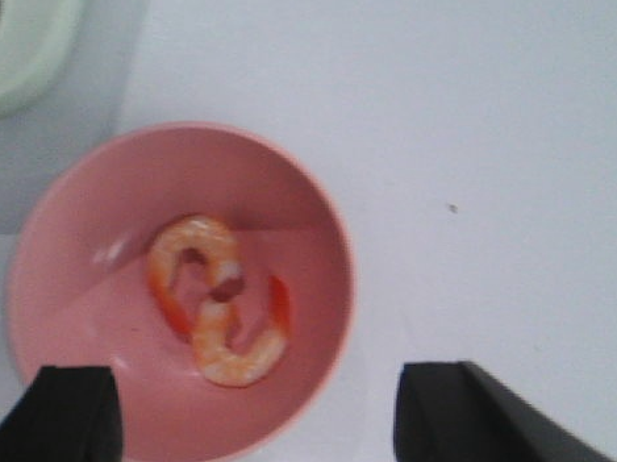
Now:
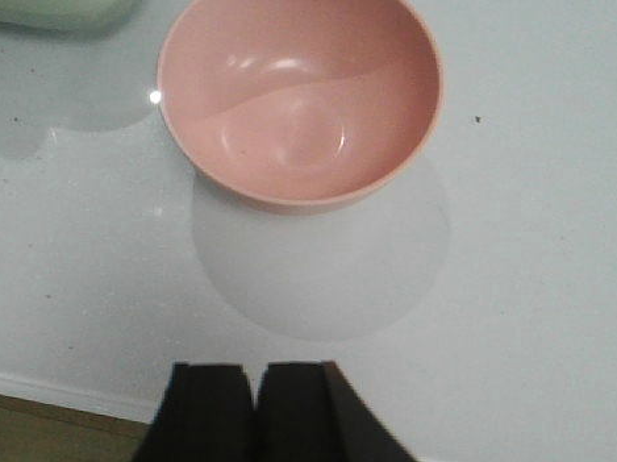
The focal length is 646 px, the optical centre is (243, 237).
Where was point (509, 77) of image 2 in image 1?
[486, 155]
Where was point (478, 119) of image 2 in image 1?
[453, 208]
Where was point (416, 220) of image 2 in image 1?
[380, 337]
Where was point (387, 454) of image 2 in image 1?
on the gripper
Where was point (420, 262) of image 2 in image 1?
[383, 386]
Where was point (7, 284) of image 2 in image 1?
out of view
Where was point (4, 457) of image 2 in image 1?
out of view
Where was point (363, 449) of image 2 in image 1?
on the gripper
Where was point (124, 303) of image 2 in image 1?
hidden
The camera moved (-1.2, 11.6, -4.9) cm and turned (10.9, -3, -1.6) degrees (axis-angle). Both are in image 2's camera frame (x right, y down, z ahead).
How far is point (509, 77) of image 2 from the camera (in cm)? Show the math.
Match in image 1: (486, 155)
Lens distortion: small
With the camera's turn undone = (486, 155) rotated by (-10.9, 3, 1.6) degrees = (525, 285)
Shift in y = 285 - 77 = 208 px
Pixels from centre = 285 - 237 = 48 px
Depth = (focal length * move down - pixels from centre * move ahead) / shift = (646 * 11.6 - 48 * (-4.9)) / 208 = (7493.6 - (-235.2)) / 208 = 7728.8 / 208 = 37.2 cm
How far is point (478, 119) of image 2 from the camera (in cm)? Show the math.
Match in image 1: (453, 208)
Lens distortion: small
With the camera's turn undone = (453, 208) rotated by (-10.9, 3, 1.6) degrees = (493, 339)
Shift in y = 339 - 119 = 220 px
Pixels from centre = 339 - 237 = 102 px
Depth = (focal length * move down - pixels from centre * move ahead) / shift = (646 * 11.6 - 102 * (-4.9)) / 220 = (7493.6 - (-499.8)) / 220 = 7993.4 / 220 = 36.3 cm
